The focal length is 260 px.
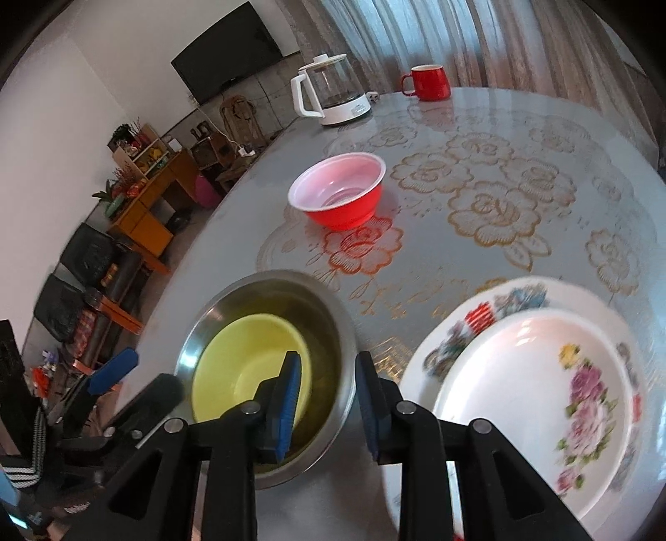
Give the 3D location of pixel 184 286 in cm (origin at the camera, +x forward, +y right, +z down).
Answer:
(37.3, -23.4, -0.6)

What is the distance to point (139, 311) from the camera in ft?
6.99

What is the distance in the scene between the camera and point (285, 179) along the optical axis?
438 mm

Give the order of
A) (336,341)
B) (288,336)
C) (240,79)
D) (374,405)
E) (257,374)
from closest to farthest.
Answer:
(374,405)
(336,341)
(288,336)
(257,374)
(240,79)

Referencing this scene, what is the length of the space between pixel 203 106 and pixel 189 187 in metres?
0.98

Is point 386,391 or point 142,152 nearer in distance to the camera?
point 386,391

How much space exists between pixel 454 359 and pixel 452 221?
164 millimetres

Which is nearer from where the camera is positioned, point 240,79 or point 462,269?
point 462,269

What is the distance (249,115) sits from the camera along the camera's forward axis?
1765 millimetres

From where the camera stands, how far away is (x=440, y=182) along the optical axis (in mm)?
283

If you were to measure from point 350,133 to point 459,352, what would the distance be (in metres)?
0.49

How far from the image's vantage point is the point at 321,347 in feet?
0.63

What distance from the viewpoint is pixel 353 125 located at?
487mm

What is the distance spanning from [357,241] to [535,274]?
7.49 inches

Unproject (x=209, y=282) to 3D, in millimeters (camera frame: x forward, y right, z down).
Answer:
(347, -172, -11)

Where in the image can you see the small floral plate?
(541, 400)

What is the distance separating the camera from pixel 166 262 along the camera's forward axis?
233.0cm

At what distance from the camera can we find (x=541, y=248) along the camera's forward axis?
0.18m

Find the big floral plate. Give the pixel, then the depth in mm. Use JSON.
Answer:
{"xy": [479, 308], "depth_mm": 145}
